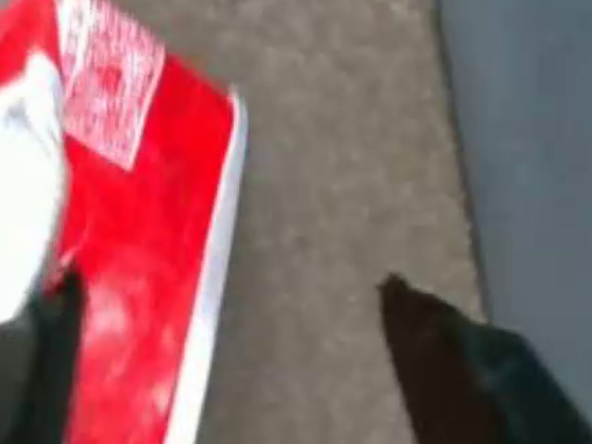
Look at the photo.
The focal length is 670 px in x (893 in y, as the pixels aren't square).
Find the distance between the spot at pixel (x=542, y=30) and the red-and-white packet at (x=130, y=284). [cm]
13.3 centimeters
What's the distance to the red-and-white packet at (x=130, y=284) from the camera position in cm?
16.7 centimeters
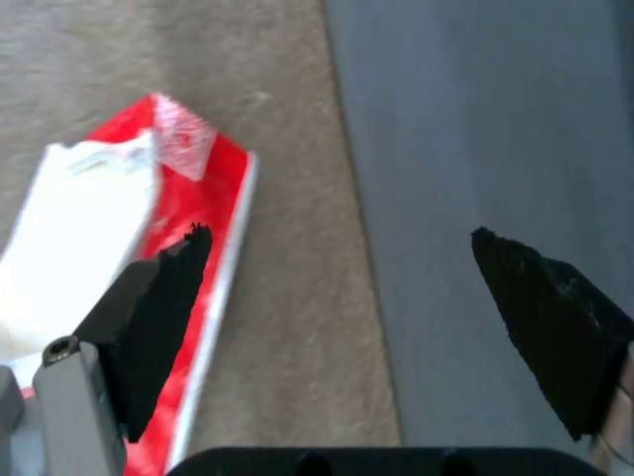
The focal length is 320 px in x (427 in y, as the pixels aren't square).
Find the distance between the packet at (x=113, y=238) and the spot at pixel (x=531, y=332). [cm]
17.3 centimeters
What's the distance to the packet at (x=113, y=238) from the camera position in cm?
15.3 centimeters
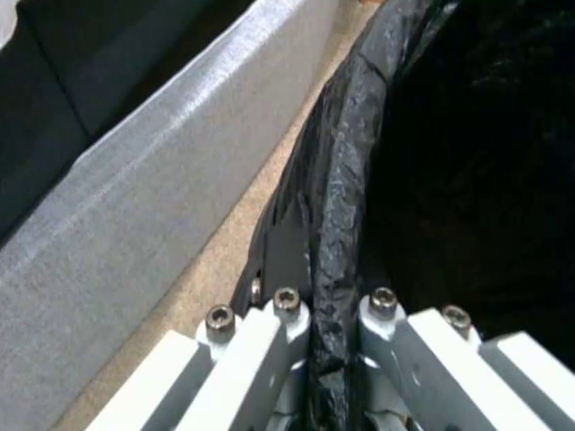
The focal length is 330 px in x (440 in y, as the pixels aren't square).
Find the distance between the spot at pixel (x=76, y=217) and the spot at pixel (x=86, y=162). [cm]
4.2 centimeters
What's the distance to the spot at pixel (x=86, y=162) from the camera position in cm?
31.4 centimeters
